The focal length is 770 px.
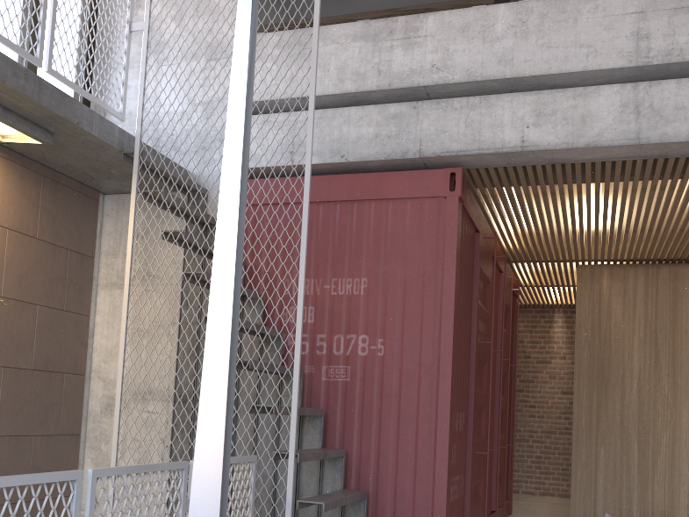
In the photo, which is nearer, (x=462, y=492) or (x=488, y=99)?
(x=488, y=99)

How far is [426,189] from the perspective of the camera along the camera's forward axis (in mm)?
5989

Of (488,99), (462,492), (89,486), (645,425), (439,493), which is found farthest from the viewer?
(645,425)

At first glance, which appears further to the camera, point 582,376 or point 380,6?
point 582,376

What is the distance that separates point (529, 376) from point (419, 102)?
805 cm

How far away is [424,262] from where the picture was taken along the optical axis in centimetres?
590

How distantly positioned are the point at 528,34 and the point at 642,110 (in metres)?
1.00

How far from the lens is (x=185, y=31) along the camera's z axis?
22.5 ft

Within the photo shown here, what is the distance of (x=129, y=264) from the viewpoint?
5.38 m

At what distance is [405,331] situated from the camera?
583 centimetres

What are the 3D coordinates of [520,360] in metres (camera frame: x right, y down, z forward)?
(3.00, 1.74, 13.08)

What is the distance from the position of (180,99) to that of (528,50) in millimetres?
2876

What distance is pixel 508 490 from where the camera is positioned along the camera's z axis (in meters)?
9.80

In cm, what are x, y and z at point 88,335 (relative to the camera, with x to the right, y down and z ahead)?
(-217, 65, 643)

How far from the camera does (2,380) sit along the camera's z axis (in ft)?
17.9

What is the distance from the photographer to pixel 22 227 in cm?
575

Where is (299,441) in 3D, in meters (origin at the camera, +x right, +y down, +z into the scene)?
(-0.34, 1.39, 5.76)

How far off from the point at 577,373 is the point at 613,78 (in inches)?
165

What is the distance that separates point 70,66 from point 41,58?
199 cm

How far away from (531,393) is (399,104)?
319 inches

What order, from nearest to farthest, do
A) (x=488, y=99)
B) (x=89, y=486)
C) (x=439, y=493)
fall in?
(x=89, y=486), (x=439, y=493), (x=488, y=99)

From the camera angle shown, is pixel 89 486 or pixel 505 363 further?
pixel 505 363

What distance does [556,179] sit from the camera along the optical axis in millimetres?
6489
